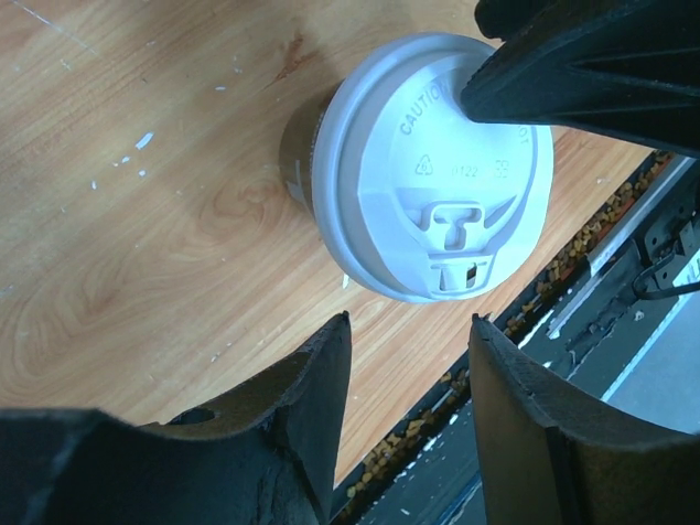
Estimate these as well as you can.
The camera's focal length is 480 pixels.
Distance from the fingertips to the white lid at 433,181: 4.5 cm.
